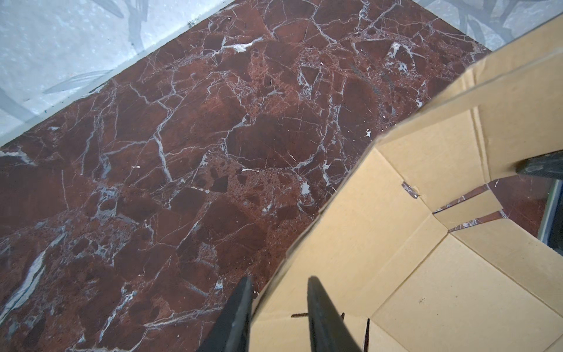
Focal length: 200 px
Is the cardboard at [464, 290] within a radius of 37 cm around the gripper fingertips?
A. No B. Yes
B
